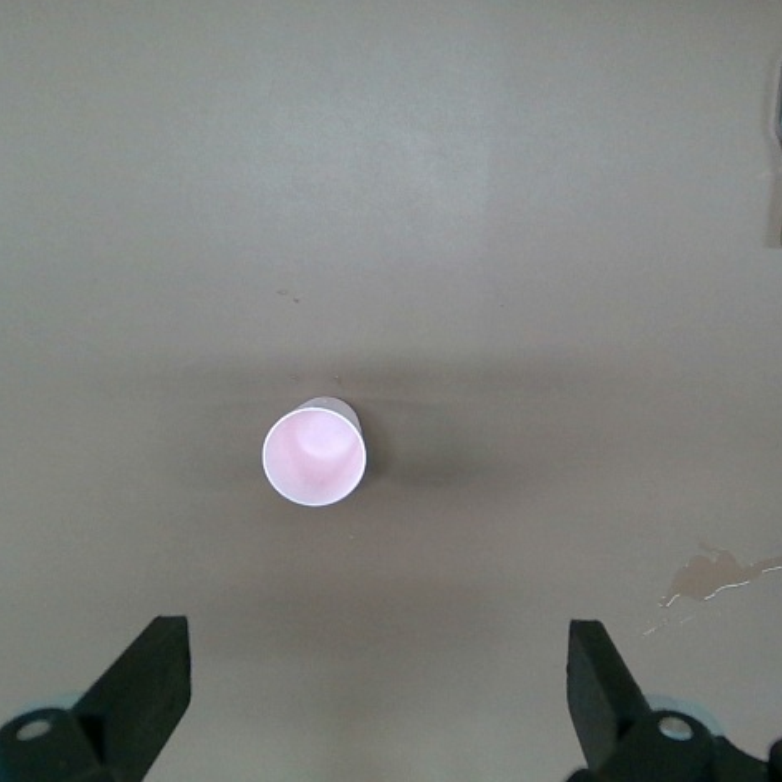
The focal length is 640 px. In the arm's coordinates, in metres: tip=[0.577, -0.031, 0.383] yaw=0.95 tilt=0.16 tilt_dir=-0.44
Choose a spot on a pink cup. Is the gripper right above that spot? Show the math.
Pink cup: pixel (312, 449)
Going straight down, the gripper lands at: (396, 354)
Gap right in the picture ≈ -0.074 m
Gap up in the picture ≈ -0.079 m
Picture right, in the arm's axes = (cos(yaw), sin(yaw)) = (cos(0.95), sin(0.95)) = (0.582, 0.813)
Picture up, in the arm's axes = (-sin(yaw), cos(yaw)) = (-0.813, 0.582)
Move = gap right × picture right + gap up × picture up = -0.074 × (0.582, 0.813) + (-0.079) × (-0.813, 0.582) = (0.021, -0.106) m
Target = tip + move = (0.577, -0.031) + (0.021, -0.106) = (0.598, -0.137) m
Length of the move = √(0.021² + (-0.106)²) = 0.108 m
Lined up (within 0.02 m)? 0.108 ≥ 0.02, so no
